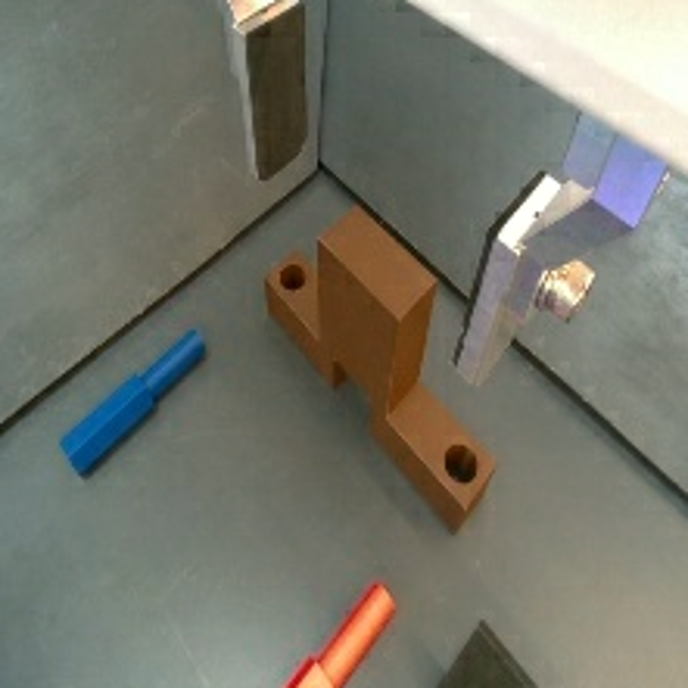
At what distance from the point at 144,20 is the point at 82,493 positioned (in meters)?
0.253

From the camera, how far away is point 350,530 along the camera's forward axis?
29.5 cm

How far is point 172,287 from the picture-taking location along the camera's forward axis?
37.5cm

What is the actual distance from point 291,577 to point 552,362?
20.6cm

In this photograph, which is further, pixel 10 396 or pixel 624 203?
pixel 10 396

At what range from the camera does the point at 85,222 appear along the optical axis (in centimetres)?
33.6

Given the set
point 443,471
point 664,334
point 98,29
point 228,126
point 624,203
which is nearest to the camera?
point 624,203

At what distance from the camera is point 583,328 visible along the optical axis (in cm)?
33.1

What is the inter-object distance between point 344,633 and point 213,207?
0.258 meters

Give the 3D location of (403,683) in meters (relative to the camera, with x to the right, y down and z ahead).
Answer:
(0.031, 0.135, 0.258)

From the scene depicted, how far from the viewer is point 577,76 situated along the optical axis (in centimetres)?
6.6

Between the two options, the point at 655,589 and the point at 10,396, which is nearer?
the point at 655,589

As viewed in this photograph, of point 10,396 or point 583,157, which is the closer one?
point 583,157

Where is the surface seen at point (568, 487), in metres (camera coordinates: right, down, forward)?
(0.142, 0.068, 0.310)

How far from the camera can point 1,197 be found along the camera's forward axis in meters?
0.309

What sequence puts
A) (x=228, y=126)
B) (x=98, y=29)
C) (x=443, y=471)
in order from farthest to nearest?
(x=228, y=126), (x=98, y=29), (x=443, y=471)

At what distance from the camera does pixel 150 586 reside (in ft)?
0.909

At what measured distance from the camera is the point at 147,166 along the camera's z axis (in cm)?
35.7

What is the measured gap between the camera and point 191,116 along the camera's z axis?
14.66 inches

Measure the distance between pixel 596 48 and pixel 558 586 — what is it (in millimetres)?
272

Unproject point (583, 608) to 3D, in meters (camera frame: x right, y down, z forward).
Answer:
(0.136, 0.113, 0.277)

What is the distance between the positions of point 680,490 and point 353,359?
0.712 feet

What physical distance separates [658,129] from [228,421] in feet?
0.974
